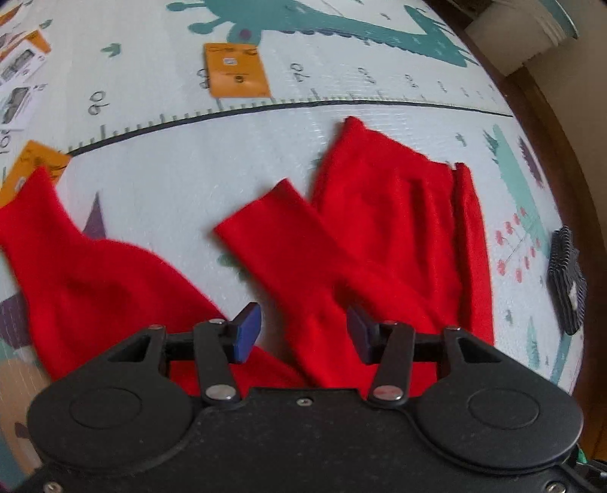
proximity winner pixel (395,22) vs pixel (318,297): Pixel (318,297)
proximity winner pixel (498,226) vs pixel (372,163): Pixel (372,163)
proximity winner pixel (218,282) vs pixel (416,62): Pixel (218,282)
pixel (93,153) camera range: 16.1 cm
